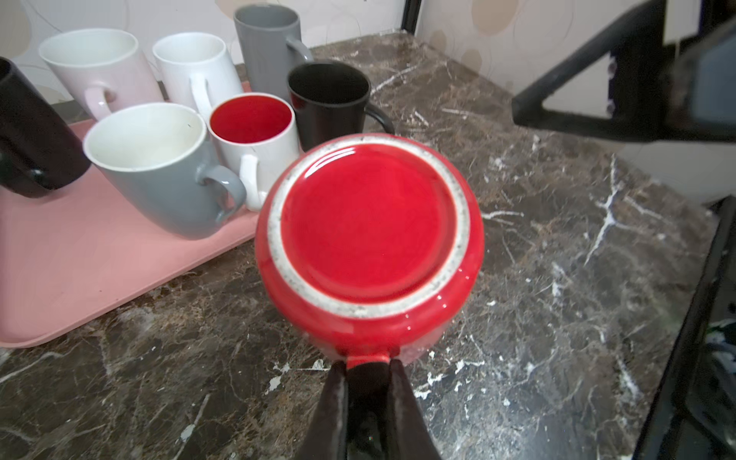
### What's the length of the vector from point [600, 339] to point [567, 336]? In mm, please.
Roughly 35 mm in a straight line.

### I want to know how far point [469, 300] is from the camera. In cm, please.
About 26.5 cm from the camera.

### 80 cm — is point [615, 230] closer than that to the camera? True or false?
True.

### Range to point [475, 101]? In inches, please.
Maybe 19.3 in.

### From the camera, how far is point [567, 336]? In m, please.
Estimated at 0.256 m.

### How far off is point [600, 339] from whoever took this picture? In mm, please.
That's 257 mm.

